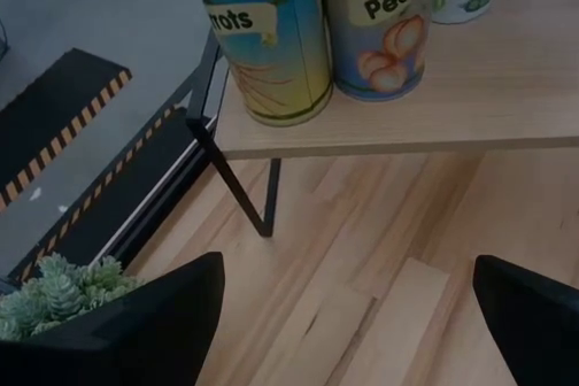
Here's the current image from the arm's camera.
In the pointing direction, the distance still to close between the jaws and the teal-sided can located at (379, 28) is 13.6 cm.
The sideways and vertical offset from the gripper's axis to the teal-sided can located at (379, 28) is 2.1 cm to the right and 8.1 cm up.
